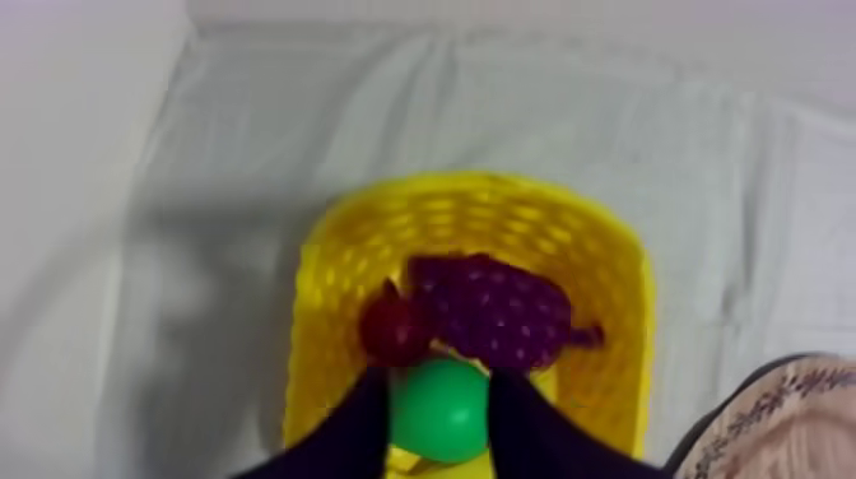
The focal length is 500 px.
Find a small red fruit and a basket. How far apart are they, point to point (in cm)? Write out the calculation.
Small red fruit: at (392, 330), depth ≈ 32.6 cm
Basket: at (600, 274), depth ≈ 30.1 cm
Gap across the image ≈ 13.9 cm
Depth gap = 32.6 - 30.1 = 2.5 cm
Straight-line distance = sqrt(gap across the image^2 + depth gap^2) = sqrt(13.9^2 + 2.5^2) = 14.1 cm
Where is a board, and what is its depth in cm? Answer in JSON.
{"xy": [784, 407], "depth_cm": 34.5}
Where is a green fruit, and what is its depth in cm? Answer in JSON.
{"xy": [440, 412], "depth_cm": 27.9}
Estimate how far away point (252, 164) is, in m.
0.402
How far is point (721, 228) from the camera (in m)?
0.384
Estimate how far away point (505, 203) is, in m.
0.292
